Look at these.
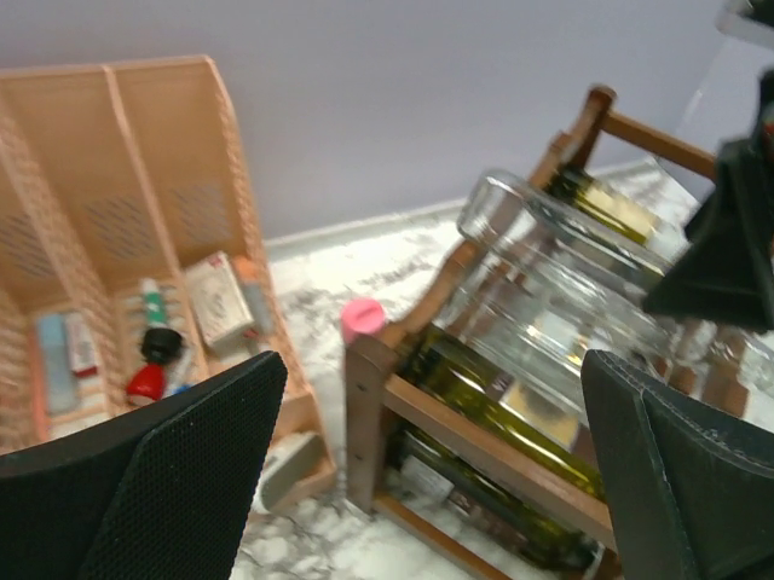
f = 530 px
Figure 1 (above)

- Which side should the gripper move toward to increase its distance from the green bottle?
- Left
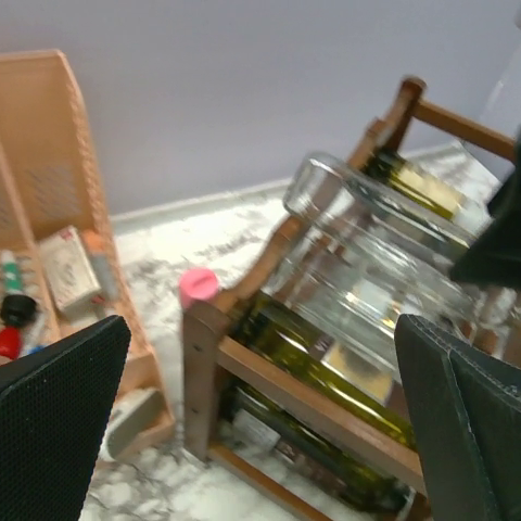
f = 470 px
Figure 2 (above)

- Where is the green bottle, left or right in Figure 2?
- Right
